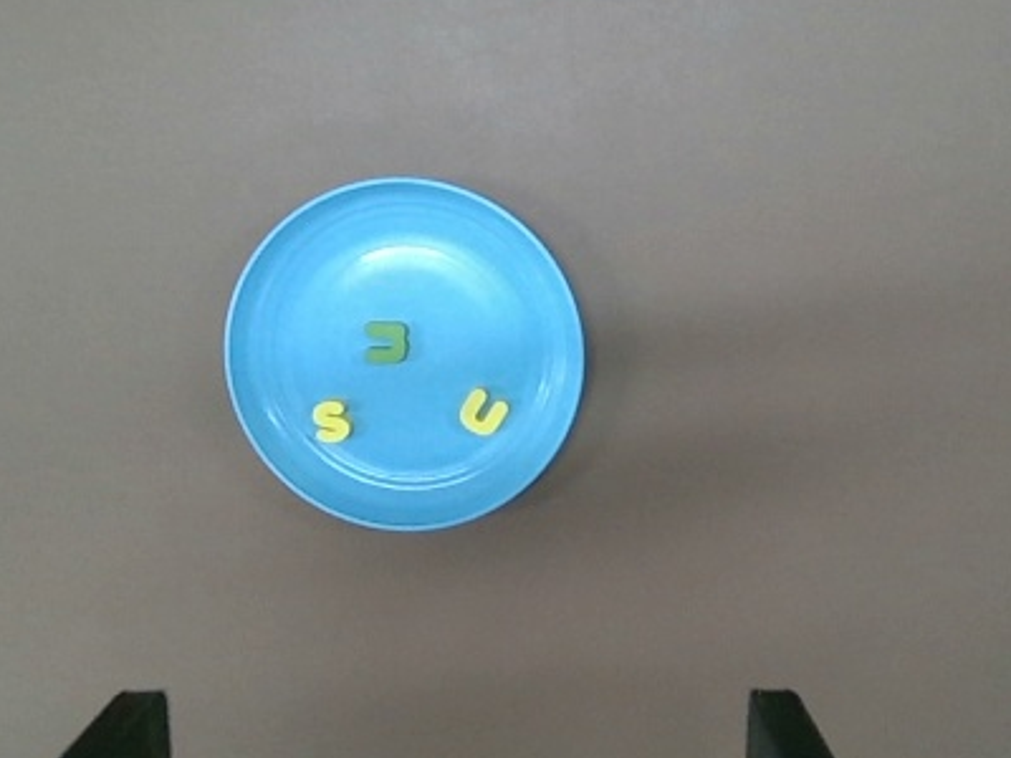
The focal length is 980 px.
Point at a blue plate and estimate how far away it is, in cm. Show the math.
Pixel: (405, 329)
Edges: (226, 353), (582, 353)
Apparent span = 582 - 226 = 356 px
Real span ≈ 19.7 cm
Distance = focal length * real span / apparent span = 980 * 19.7 / 356 = 54.2 cm
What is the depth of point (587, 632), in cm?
59.1
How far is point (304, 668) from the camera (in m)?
0.598
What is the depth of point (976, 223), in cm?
54.3
